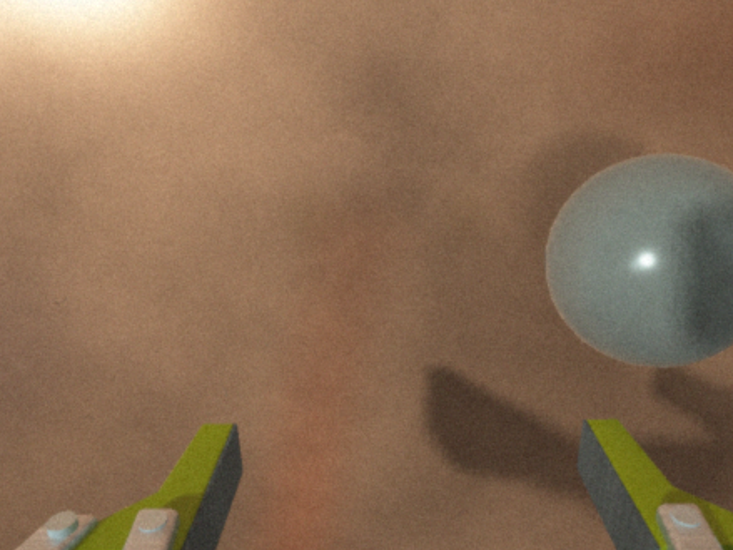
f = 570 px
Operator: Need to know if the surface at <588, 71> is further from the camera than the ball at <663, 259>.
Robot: yes
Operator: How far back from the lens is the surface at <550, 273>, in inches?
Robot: Looks like 7.1 inches.
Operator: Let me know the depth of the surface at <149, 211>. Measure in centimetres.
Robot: The surface at <149, 211> sits about 21.1 centimetres away.
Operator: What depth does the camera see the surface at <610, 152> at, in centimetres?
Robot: About 20.2 centimetres from the camera.
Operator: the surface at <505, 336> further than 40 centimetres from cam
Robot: no
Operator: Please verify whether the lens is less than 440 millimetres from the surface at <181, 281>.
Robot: yes
